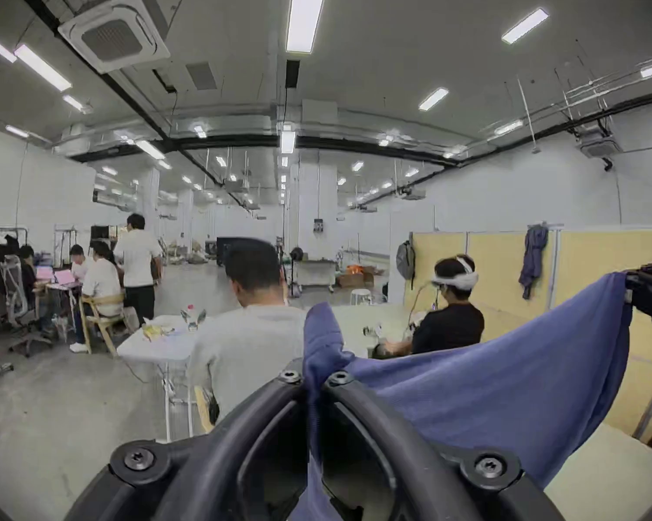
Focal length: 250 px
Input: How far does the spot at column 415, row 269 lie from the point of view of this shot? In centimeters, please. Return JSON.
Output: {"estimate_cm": 292.0}
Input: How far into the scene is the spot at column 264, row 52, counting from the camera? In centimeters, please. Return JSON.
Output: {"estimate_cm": 381.8}
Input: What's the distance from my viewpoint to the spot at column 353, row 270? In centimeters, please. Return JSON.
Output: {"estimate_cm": 656.8}
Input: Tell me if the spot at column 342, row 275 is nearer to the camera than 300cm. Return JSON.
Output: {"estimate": false}
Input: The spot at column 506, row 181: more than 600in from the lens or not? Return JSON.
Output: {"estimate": false}
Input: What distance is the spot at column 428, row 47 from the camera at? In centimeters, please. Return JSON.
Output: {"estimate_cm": 351.8}
